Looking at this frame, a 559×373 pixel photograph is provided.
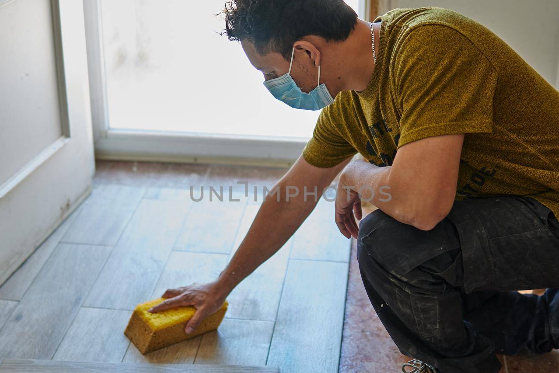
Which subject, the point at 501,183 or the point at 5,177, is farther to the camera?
the point at 5,177

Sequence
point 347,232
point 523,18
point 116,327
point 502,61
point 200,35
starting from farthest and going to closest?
point 200,35 > point 523,18 > point 116,327 > point 347,232 > point 502,61

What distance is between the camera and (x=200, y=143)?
3.02m

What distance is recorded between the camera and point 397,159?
1.32 metres

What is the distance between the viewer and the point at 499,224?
1.45 metres

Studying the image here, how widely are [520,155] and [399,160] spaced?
273 mm

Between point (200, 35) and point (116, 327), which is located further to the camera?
point (200, 35)

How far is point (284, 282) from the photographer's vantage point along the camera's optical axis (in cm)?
220

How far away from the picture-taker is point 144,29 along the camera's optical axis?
2.88 meters

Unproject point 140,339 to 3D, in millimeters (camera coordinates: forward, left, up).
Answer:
(1858, 369, -404)

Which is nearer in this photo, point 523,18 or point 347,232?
point 347,232

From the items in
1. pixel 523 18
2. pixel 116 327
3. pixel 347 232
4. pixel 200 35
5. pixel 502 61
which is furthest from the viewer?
pixel 200 35

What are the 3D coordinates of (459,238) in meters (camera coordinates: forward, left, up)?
(1.45, -0.37, -0.11)

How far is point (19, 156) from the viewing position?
87.8 inches

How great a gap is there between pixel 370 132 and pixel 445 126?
31 centimetres

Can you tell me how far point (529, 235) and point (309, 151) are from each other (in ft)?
1.83

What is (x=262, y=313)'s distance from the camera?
204cm

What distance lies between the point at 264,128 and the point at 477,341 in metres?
1.59

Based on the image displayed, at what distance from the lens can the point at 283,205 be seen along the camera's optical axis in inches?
70.1

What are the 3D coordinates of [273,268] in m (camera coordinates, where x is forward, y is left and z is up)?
(2.27, 0.02, -0.27)

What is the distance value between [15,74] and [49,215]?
531 millimetres

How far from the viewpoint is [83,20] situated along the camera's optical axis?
269 centimetres

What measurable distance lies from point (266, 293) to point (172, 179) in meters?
0.92
